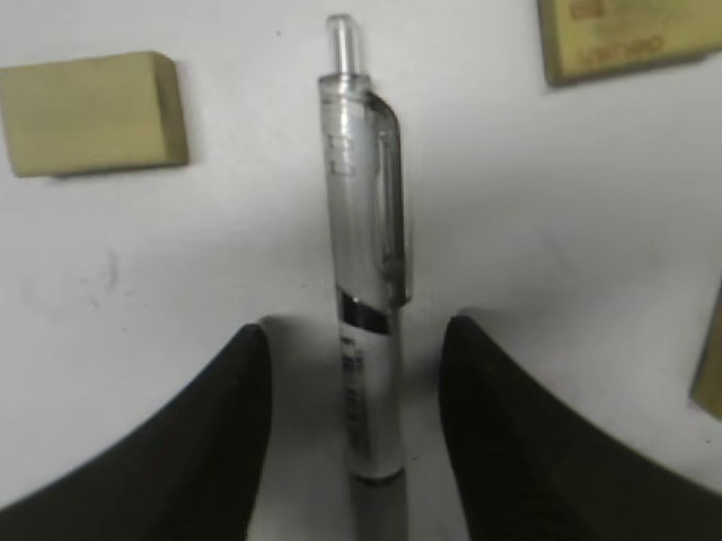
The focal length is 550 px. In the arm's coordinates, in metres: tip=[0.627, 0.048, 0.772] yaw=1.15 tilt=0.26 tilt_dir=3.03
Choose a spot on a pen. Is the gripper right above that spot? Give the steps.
Pen: at (368, 283)
Where the gripper would land: (357, 366)
Offset right in the picture ≈ 0.003 m
Offset up in the picture ≈ 0.021 m
Picture right, in the arm's axes = (cos(yaw), sin(yaw)) = (cos(1.15), sin(1.15)) = (0.408, 0.913)
Picture up, in the arm's axes = (-sin(yaw), cos(yaw)) = (-0.913, 0.408)
Move = offset right · picture right + offset up · picture up = 0.003 · (0.408, 0.913) + 0.021 · (-0.913, 0.408) = (-0.018, 0.011) m
Target = tip + move = (0.627, 0.048) + (-0.018, 0.011) = (0.609, 0.059) m
Length of the move = √((-0.018)² + 0.011²) = 0.021 m
Lined up (within 0.02 m)? 0.021 ≥ 0.02, so no
